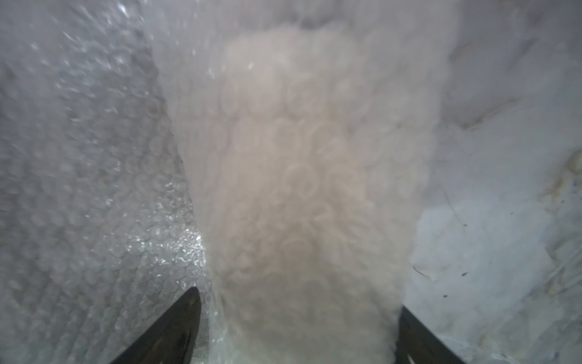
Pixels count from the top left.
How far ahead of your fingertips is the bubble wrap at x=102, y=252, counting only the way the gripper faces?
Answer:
31 mm
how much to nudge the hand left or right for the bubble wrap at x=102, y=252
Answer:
left: 116 mm
